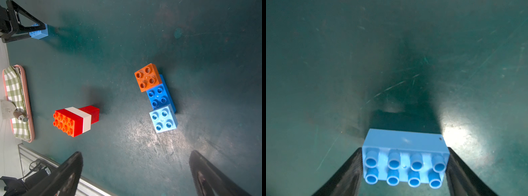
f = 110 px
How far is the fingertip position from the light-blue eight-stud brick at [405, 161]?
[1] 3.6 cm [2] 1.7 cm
[2]

